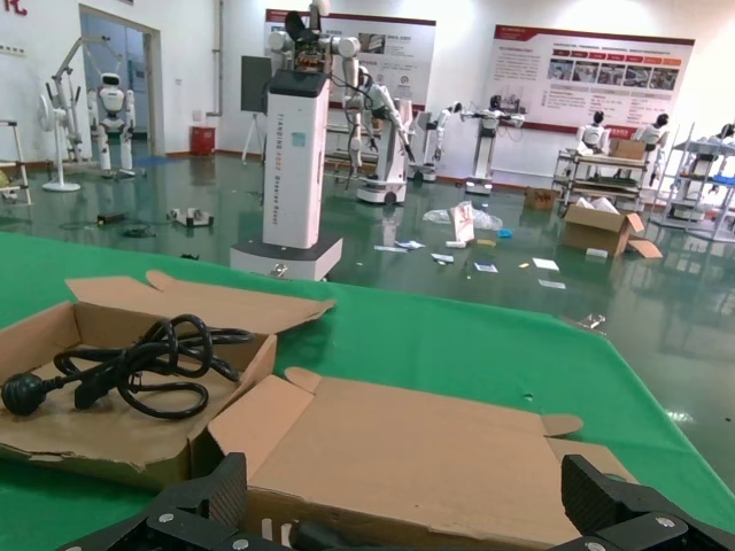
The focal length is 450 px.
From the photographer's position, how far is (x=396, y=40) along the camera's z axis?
20.746ft

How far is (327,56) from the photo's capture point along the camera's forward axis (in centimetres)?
251.4

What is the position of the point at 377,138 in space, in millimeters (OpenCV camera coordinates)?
(87, -1680, 5399)

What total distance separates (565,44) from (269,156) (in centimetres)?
540.3

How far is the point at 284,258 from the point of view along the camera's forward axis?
7.979ft

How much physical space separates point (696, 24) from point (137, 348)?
7.730 meters

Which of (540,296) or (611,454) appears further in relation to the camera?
(540,296)

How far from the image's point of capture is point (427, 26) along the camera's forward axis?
621.7 centimetres

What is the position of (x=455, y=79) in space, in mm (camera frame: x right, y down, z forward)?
(1214, -2826, 6376)

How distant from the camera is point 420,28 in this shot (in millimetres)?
6233

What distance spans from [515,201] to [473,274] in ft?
12.262

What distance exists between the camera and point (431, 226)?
4705mm

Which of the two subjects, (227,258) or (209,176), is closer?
(227,258)

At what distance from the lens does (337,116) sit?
5650 mm

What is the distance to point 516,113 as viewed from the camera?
20.843 ft

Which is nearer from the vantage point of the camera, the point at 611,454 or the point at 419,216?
the point at 611,454

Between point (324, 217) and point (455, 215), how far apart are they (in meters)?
1.338
